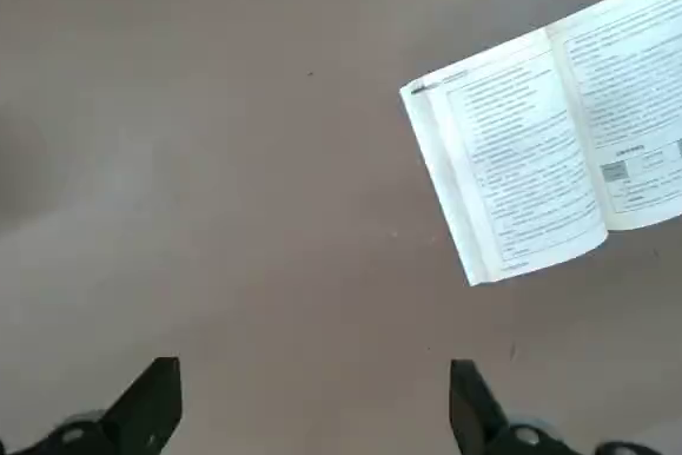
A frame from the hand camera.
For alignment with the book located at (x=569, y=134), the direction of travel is right.
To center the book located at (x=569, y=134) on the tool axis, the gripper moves 23.9 centimetres right and 9.5 centimetres up.
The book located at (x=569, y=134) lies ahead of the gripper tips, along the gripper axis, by 33.7 centimetres.
